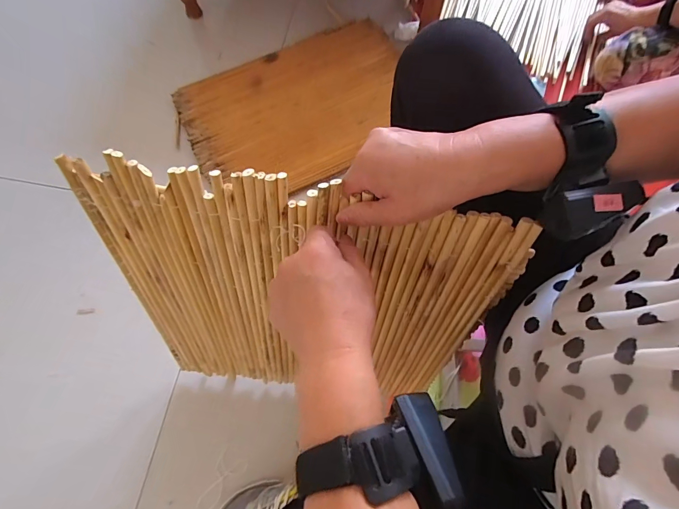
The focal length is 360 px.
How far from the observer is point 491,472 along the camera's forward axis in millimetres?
383

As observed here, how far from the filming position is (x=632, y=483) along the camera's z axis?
186 millimetres

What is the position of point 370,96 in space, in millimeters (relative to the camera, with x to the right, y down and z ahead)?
(72, -368, 841)

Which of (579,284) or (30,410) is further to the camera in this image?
(30,410)

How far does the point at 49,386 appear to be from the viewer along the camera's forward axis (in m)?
0.66

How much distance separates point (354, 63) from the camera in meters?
0.85

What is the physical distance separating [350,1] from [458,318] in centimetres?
90.1

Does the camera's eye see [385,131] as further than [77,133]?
No

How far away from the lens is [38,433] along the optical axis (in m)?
0.63

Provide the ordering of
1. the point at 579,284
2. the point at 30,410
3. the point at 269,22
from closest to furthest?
the point at 579,284
the point at 30,410
the point at 269,22

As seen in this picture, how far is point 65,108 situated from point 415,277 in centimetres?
122.2

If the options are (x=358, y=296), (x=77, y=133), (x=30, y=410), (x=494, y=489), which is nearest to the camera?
(x=358, y=296)

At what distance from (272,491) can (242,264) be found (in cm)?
38.3

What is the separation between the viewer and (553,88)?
831 mm

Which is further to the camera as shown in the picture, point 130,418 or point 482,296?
point 130,418

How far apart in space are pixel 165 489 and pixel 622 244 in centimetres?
73.2

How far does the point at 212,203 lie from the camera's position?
0.33 m

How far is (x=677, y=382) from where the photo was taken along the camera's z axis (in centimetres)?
18.5

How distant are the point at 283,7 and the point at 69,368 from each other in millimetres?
984

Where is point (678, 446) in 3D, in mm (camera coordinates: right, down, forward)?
(159, 90, 169)

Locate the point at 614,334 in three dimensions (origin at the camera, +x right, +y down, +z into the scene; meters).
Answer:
(0.186, 0.054, 0.244)

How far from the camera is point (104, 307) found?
70.6 cm

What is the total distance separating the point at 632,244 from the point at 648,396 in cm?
10.7
